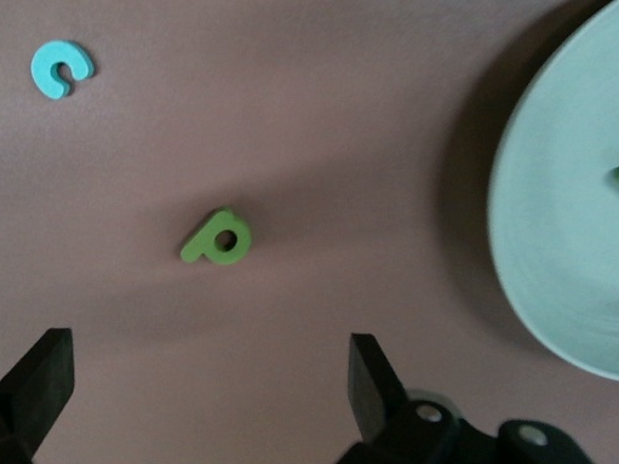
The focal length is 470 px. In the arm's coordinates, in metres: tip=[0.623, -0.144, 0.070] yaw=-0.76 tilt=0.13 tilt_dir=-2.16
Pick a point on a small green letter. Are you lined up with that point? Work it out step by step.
Small green letter: pixel (206, 242)
Where the gripper would land: (217, 269)
Gap right in the picture ≈ -0.004 m
Gap up in the picture ≈ 0.018 m
Picture right, in the arm's axes = (cos(yaw), sin(yaw)) = (cos(-0.76), sin(-0.76)) = (0.725, -0.689)
Picture up, in the arm's axes = (-sin(yaw), cos(yaw)) = (0.689, 0.725)
Move = gap right × picture right + gap up × picture up = -0.004 × (0.725, -0.689) + 0.018 × (0.689, 0.725) = (0.010, 0.016) m
Target = tip + move = (0.623, -0.144) + (0.010, 0.016) = (0.633, -0.128) m
Distance to move = √(0.010² + 0.016²) = 0.019 m
Lined up (within 0.02 m)? 0.019 < 0.02, so yes
